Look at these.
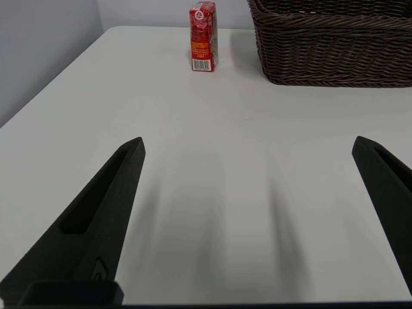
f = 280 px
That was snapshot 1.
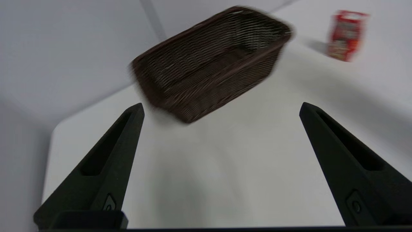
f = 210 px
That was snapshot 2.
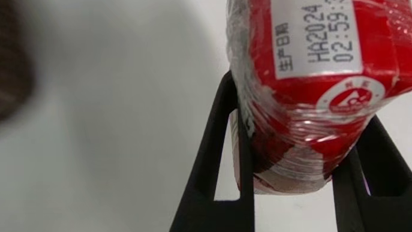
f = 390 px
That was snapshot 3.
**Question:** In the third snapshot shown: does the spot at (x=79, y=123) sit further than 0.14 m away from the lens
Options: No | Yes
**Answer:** Yes

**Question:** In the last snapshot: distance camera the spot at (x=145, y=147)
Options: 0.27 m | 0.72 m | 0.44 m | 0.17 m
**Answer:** 0.27 m

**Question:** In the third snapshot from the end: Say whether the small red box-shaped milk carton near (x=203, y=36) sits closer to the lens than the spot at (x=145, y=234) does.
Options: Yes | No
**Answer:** No

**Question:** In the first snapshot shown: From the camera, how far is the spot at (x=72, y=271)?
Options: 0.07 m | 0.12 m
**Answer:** 0.07 m

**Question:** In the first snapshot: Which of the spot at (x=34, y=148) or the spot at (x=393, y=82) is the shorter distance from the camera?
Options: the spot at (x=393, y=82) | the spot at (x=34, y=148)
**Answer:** the spot at (x=34, y=148)

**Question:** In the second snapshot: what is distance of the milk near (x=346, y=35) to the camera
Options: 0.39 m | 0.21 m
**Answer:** 0.39 m

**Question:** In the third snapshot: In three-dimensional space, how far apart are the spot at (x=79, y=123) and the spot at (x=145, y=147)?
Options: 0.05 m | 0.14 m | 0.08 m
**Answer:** 0.05 m

